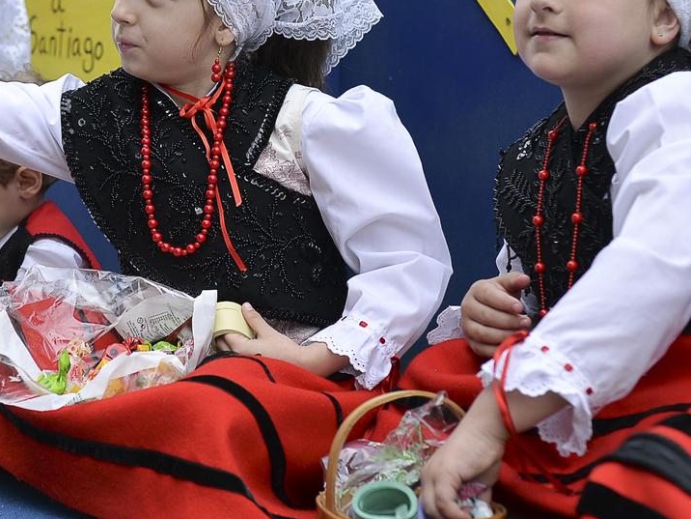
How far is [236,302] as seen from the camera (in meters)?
2.56

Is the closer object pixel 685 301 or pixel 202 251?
pixel 685 301

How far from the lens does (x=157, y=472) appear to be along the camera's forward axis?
82.6 inches

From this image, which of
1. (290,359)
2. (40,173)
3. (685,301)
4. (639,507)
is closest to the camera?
(639,507)

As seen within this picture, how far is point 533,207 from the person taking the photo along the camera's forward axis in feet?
7.53

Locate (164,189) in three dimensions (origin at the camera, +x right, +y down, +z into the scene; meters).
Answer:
(-0.31, -0.12, 2.60)

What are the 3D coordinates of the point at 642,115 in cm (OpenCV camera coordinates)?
(39, -19, 206)

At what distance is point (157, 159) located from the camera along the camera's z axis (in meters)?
2.61

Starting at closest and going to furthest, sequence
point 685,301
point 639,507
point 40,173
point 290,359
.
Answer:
point 639,507 → point 685,301 → point 290,359 → point 40,173

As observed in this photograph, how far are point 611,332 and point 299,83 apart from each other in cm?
96

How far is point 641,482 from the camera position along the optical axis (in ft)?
5.30

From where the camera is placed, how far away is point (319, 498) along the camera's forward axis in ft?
6.71

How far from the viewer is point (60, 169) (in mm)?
2754

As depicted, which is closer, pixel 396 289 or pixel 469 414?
pixel 469 414

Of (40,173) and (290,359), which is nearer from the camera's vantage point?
(290,359)

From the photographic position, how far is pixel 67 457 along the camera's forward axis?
2.21m

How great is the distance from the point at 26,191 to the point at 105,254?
55.2 inches

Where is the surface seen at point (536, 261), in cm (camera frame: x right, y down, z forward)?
(28, 0, 230)

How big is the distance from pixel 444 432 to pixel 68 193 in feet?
7.95

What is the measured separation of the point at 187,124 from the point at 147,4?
0.70 feet

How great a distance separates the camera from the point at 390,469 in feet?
6.91

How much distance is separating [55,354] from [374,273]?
1.74 feet

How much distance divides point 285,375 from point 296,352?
0.51 feet
